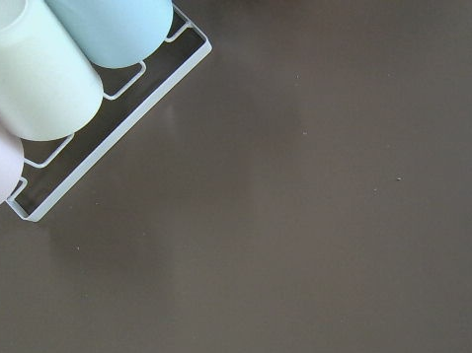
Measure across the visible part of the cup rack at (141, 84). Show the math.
True span ~ 22.8 cm
Edges: (7, 203), (191, 21)
Apparent span = sqrt((191 - 7)**2 + (203 - 21)**2) = 259 px
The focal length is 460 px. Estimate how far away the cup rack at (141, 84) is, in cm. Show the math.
Depth = focal length * true span / apparent span = 460 * 22.8 / 259 = 40.5 cm
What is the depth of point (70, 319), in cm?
39.8
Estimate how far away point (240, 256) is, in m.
0.394
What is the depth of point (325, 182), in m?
0.395
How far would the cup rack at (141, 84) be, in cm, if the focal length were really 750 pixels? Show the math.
Depth = focal length * true span / apparent span = 750 * 22.8 / 259 = 66.0 cm
